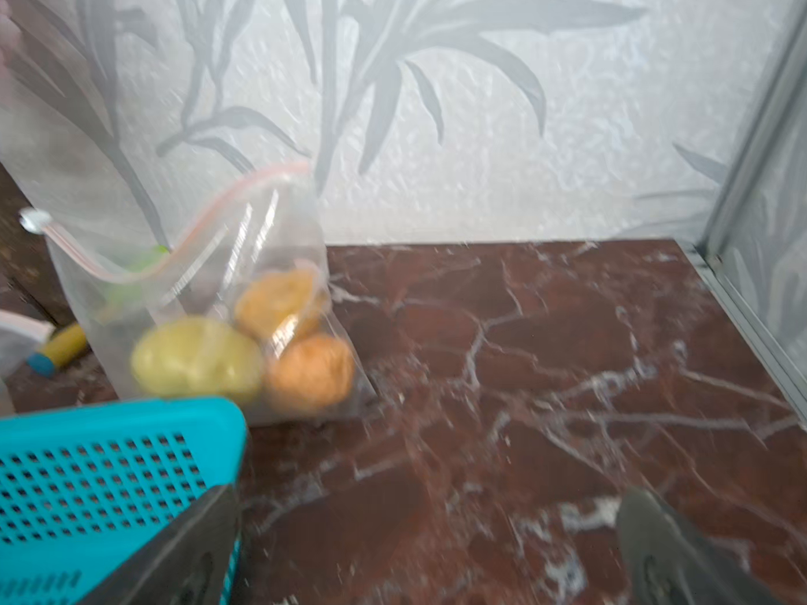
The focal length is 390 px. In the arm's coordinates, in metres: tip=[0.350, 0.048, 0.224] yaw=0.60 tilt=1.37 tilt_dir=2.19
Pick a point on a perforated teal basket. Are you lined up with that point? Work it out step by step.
Perforated teal basket: pixel (22, 502)
Spot straight below the gripper: below the picture
Error right in the picture ≈ -0.294 m
Error up in the picture ≈ 0.079 m
Picture right, in the arm's axes = (cos(yaw), sin(yaw)) = (cos(0.60), sin(0.60)) = (0.825, 0.565)
Picture up, in the arm's axes = (-sin(yaw), cos(yaw)) = (-0.565, 0.825)
Move = error right × picture right + error up × picture up = -0.294 × (0.825, 0.565) + 0.079 × (-0.565, 0.825) = (-0.287, -0.101) m
New position = tip + move = (0.350, 0.048) + (-0.287, -0.101) = (0.063, -0.053) m
Distance to move = √((-0.287)² + (-0.101)²) = 0.304 m
Lined up (within 0.02 m)? 0.304 ≥ 0.02, so no
